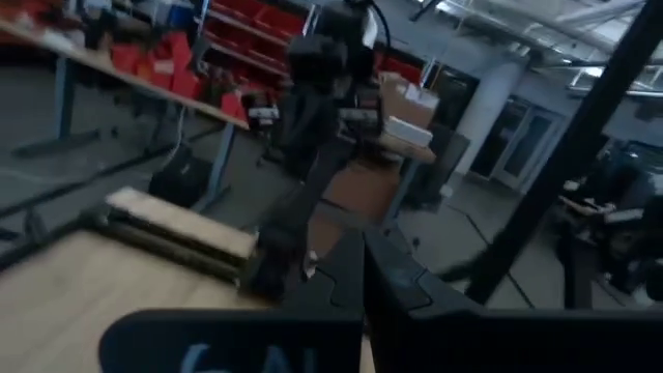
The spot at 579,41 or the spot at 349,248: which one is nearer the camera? The spot at 349,248.
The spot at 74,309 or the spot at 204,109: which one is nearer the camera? The spot at 74,309.
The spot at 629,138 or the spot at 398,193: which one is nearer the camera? The spot at 398,193.
